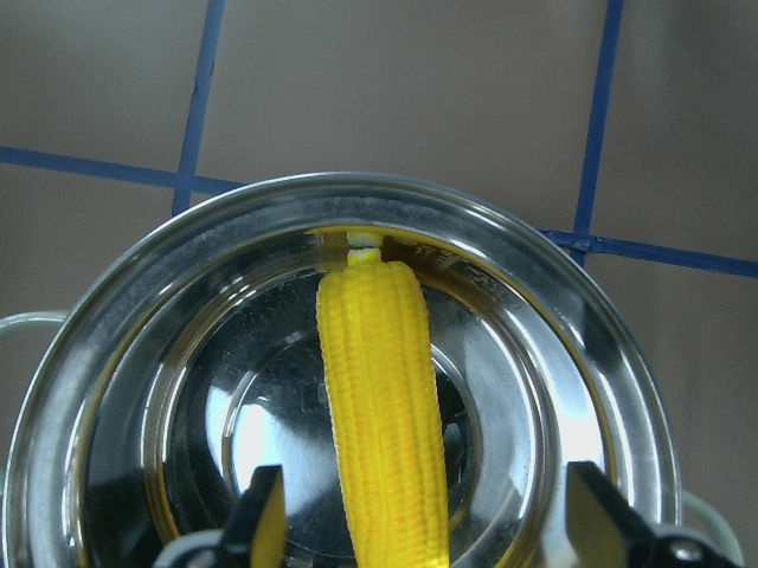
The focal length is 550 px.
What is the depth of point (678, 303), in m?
0.336
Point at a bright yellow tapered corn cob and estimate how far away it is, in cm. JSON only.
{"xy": [372, 308], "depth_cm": 22.7}
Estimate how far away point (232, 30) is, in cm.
33.4
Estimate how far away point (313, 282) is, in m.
0.281
